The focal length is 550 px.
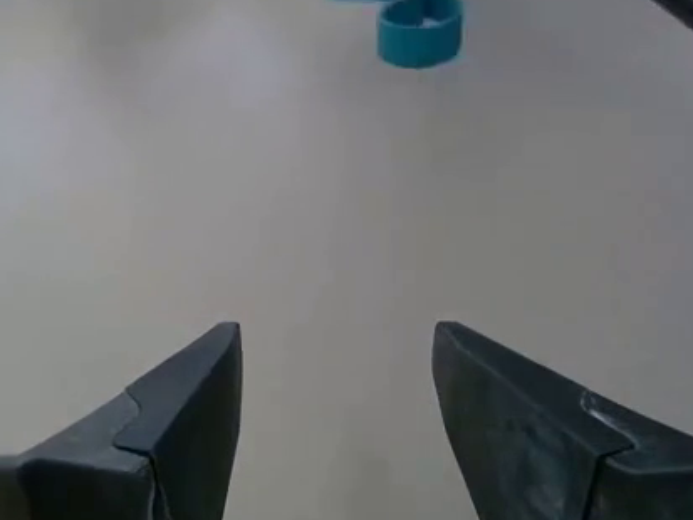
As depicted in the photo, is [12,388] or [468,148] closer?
[12,388]

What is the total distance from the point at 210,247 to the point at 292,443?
103 mm

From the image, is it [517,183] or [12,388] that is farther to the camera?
[517,183]

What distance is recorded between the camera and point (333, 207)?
0.887 ft

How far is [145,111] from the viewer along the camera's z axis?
317 millimetres

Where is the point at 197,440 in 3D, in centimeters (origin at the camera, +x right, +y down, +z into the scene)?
(-2.0, 2.4, 7.1)

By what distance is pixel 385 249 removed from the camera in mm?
255

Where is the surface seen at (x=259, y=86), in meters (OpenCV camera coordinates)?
(-0.054, -0.106, 0.327)

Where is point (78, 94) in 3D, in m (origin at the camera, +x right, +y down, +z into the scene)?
(-0.172, -0.106, 0.329)

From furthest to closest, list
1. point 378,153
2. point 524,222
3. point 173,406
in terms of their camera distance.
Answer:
point 378,153 → point 524,222 → point 173,406

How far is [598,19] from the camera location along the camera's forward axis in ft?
1.177

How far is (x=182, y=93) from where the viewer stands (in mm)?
326

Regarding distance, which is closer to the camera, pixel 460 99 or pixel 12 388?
pixel 12 388

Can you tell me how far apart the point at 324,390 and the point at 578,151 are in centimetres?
18.1

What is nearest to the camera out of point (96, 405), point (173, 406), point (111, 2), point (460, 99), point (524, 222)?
point (173, 406)

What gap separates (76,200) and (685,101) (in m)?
0.333

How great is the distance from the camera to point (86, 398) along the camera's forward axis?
0.697 feet

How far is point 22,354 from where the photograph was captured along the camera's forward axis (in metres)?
0.224

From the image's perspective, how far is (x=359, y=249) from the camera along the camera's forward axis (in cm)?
25.5

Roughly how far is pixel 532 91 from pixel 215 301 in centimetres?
21.4

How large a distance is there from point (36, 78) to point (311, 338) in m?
0.271

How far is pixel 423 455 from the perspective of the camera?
201mm

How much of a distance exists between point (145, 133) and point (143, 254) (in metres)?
0.089
